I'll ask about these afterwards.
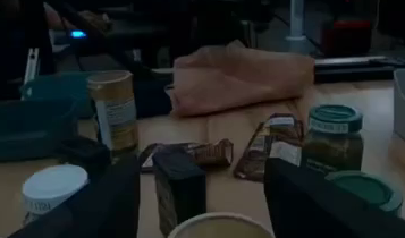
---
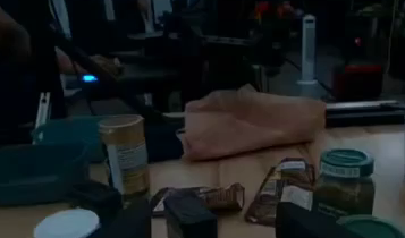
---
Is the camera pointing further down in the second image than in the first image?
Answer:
no
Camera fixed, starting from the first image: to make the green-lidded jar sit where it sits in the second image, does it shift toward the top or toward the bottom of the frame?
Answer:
toward the bottom
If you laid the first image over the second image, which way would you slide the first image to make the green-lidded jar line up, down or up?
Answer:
down
